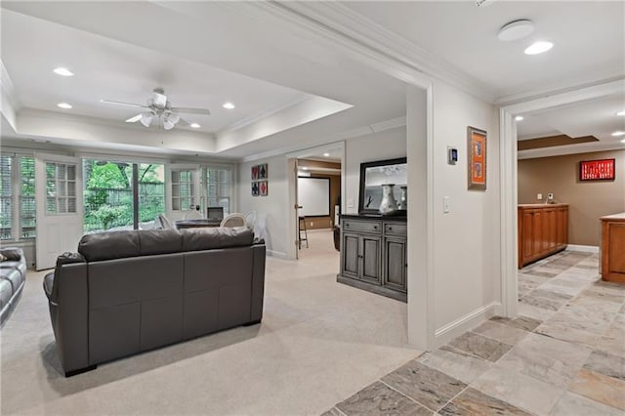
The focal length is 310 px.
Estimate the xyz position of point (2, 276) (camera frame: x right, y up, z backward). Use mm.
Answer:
(-2957, -657, -3004)

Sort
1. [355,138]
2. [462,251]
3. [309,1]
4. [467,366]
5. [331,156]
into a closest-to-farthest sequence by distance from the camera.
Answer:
[309,1] < [467,366] < [462,251] < [355,138] < [331,156]

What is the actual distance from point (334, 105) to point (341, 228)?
1.67 metres

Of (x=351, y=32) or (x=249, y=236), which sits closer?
(x=351, y=32)

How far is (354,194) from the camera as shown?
15.8 feet

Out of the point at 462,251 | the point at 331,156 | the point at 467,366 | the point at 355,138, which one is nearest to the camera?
the point at 467,366

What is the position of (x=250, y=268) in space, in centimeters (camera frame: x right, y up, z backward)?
(-56, -54, -282)

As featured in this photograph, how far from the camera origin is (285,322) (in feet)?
9.79

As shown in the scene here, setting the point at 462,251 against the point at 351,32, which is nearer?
the point at 351,32

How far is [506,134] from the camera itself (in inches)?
122

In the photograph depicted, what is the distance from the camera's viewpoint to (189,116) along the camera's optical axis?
5.09m

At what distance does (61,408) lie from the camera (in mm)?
1759

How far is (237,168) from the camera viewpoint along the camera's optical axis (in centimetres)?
763

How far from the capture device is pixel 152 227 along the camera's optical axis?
710cm

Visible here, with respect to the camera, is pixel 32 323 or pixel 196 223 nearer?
pixel 32 323

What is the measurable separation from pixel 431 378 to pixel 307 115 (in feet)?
10.5

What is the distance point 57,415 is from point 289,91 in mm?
3554

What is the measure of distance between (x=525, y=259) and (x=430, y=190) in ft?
13.2

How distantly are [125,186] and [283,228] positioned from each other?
4.03 meters

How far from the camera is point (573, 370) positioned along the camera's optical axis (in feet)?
7.10

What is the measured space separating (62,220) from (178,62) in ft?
13.8

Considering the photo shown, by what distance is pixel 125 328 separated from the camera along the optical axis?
7.39 feet

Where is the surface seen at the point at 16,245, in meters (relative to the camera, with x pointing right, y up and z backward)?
(-5.00, -0.63, -5.31)
